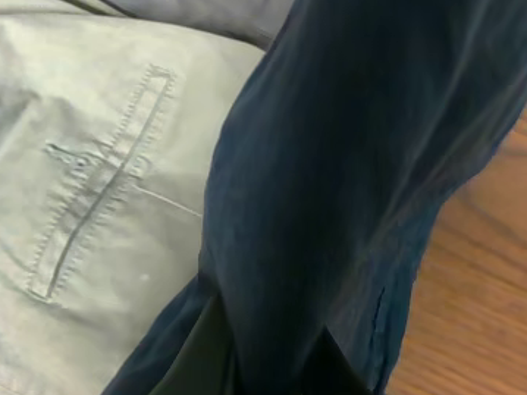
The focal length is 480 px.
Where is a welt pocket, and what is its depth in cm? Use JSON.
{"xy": [99, 169], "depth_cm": 25.2}
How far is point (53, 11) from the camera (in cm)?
26.9
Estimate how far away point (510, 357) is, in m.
0.27
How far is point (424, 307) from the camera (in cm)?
28.3
